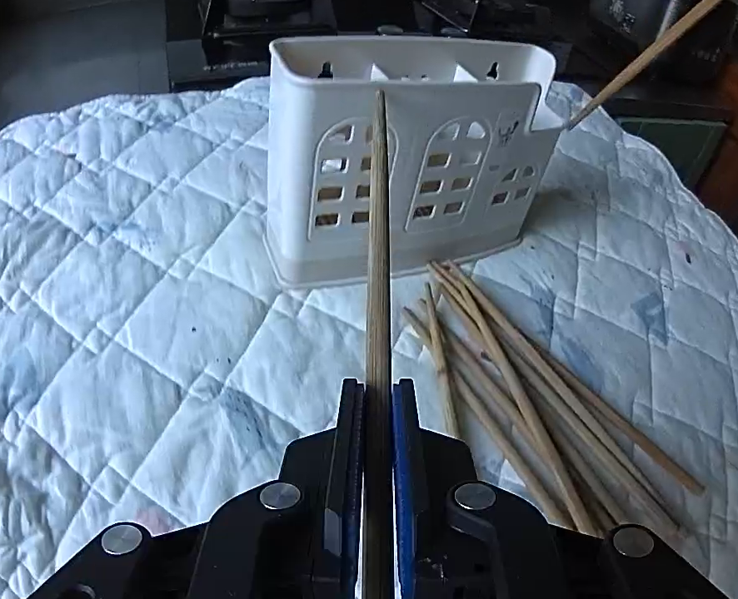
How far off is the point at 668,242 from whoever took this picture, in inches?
16.6 inches.
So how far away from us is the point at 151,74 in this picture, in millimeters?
558 millimeters.
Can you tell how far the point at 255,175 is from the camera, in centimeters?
40.0 centimeters.
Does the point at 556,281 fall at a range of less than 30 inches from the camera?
Yes.
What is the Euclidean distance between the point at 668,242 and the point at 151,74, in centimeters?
61.6 centimeters.
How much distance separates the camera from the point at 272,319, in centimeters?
30.6 centimeters.
